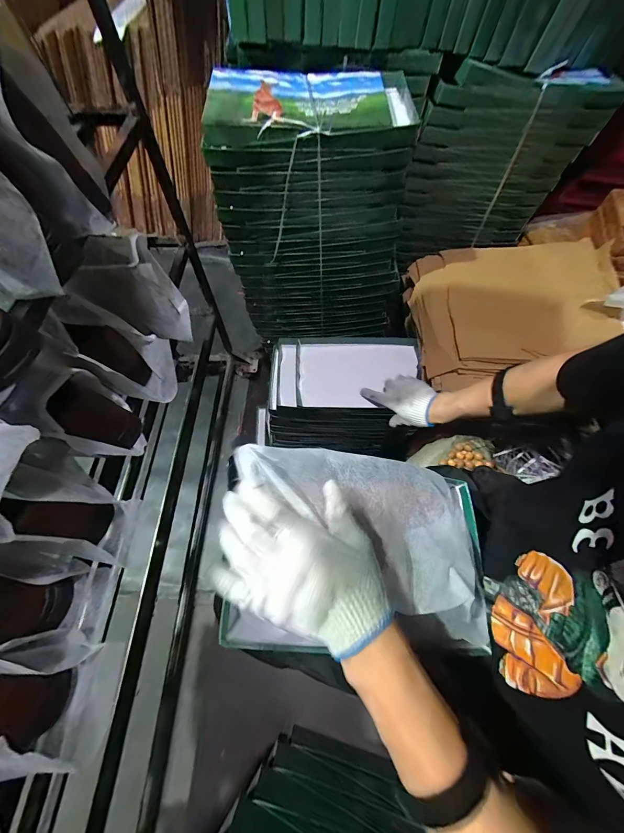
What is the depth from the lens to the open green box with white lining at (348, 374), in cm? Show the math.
Opposite edges: (270, 375), (417, 373)
Actual size parallel to the image plane ≈ 38.1 cm
Apparent size = √((417 − 270)² + (375 − 373)²) = 147 px
Focal length ≈ 300 px
Distance = focal length × actual size ÷ apparent size = 300 × 38.1 ÷ 147 = 77.8 cm
